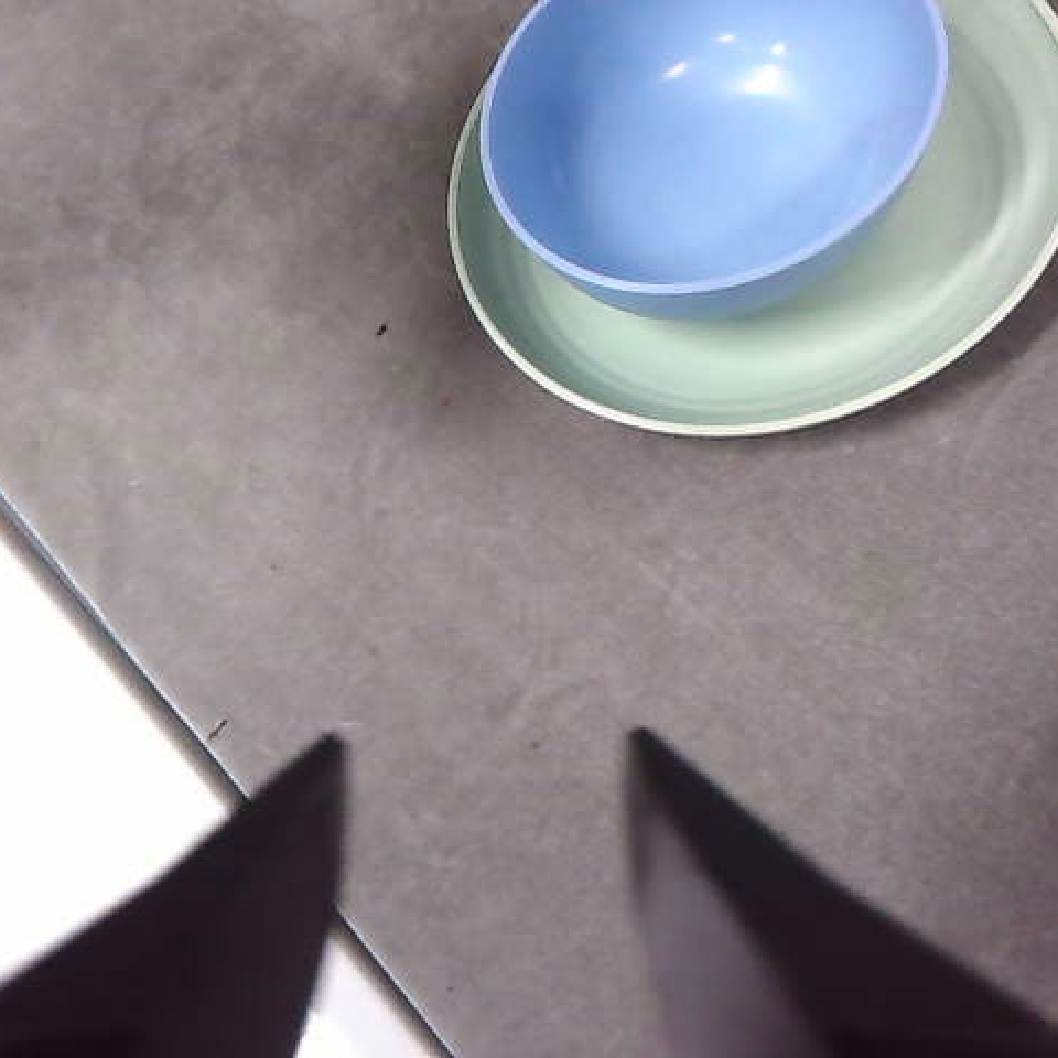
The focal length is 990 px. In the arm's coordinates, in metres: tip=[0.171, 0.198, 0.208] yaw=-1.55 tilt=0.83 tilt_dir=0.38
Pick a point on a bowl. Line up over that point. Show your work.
Bowl: at (717, 133)
Going straight down, the gripper lands at: (707, 863)
Offset right in the image ~ 0.025 m
Offset up in the image ~ 0.241 m
Image right, in the arm's axes = (cos(yaw), sin(yaw)) = (cos(-1.55), sin(-1.55)) = (0.021, -1.000)
Image up, in the arm's axes = (-sin(yaw), cos(yaw)) = (1.000, 0.021)
Move = offset right * image right + offset up * image up = 0.025 * (0.021, -1.000) + 0.241 * (1.000, 0.021) = (0.242, -0.020) m
Target = tip + move = (0.171, 0.198) + (0.242, -0.020) = (0.413, 0.178) m
Length of the move = sqrt(0.242**2 + (-0.020)**2) = 0.243 m
Lined up already (within 0.02 m)? 0.243 >= 0.02, so no
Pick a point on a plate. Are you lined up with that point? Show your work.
Plate: at (904, 309)
Going straight down, the gripper lands at: (707, 863)
Offset right in the image ~ 0.074 m
Offset up in the image ~ 0.157 m
Image right, in the arm's axes = (cos(yaw), sin(yaw)) = (cos(-1.55), sin(-1.55)) = (0.021, -1.000)
Image up, in the arm's axes = (-sin(yaw), cos(yaw)) = (1.000, 0.021)
Move = offset right * image right + offset up * image up = 0.074 * (0.021, -1.000) + 0.157 * (1.000, 0.021) = (0.159, -0.071) m
Target = tip + move = (0.171, 0.198) + (0.159, -0.071) = (0.330, 0.127) m
Length of the move = sqrt(0.159**2 + (-0.071)**2) = 0.174 m
Lined up (within 0.02 m)? 0.174 >= 0.02, so no
